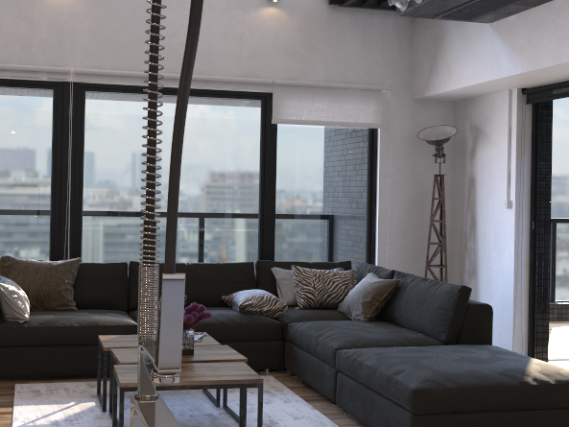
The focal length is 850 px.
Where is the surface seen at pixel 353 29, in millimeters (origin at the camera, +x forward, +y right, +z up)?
(7162, 582, 1554)

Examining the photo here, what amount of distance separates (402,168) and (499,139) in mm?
915

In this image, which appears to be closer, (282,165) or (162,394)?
(162,394)

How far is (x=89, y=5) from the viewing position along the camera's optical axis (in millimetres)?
6524

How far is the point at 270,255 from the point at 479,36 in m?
2.39

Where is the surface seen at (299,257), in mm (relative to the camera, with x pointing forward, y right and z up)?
(7161, 127, -369)

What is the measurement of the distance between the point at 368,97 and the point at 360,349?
3.03 m

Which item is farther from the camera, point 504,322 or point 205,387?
point 504,322

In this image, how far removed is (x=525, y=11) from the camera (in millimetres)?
5687

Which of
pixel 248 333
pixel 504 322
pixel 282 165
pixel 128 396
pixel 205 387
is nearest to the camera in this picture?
pixel 205 387

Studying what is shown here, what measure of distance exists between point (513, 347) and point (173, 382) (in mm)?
6032

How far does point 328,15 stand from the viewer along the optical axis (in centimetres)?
710

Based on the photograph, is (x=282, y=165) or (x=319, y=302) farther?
(x=282, y=165)

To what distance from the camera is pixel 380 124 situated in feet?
23.8

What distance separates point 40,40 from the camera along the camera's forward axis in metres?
6.42

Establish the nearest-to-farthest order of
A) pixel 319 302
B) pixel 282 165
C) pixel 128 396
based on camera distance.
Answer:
pixel 128 396
pixel 319 302
pixel 282 165

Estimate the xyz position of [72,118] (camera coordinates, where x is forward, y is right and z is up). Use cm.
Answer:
(654, -165, 74)

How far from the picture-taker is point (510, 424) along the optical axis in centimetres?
401

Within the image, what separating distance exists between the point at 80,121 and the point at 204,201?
3.88 feet

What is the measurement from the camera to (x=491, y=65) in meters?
6.09

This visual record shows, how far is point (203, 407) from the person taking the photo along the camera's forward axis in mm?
4764

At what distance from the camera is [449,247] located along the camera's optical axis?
7.47 metres

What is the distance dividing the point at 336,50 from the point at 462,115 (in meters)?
1.22
